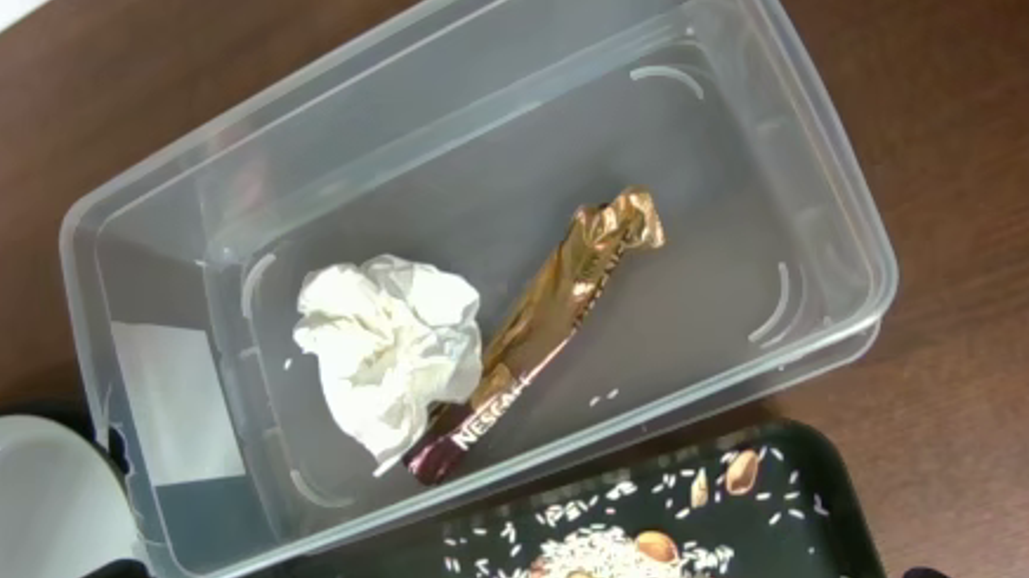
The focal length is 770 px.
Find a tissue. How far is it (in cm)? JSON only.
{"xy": [385, 350], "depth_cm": 35.3}
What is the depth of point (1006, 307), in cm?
32.7
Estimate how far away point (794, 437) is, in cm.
34.3
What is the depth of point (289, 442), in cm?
41.6
